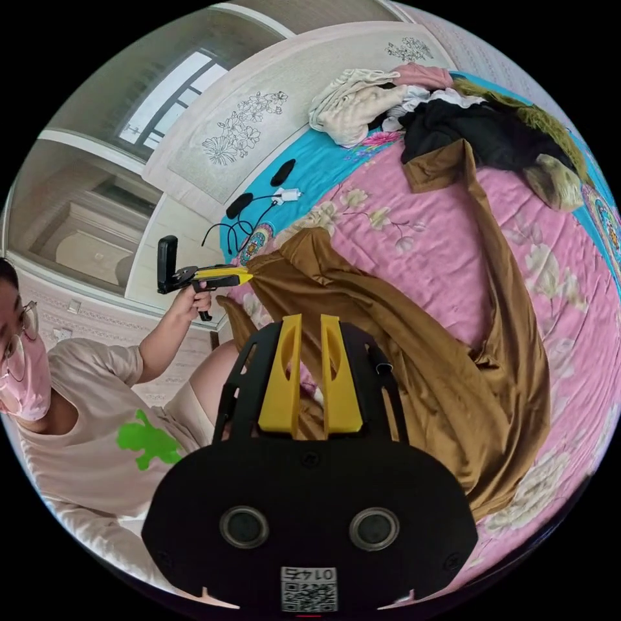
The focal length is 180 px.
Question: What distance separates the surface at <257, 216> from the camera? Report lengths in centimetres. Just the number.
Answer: 66.2

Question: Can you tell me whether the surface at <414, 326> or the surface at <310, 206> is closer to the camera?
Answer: surface at <414, 326>

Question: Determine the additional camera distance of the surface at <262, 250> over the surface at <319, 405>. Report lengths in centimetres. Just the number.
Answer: 22.6

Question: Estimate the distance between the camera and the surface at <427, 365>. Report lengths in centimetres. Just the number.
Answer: 24.2

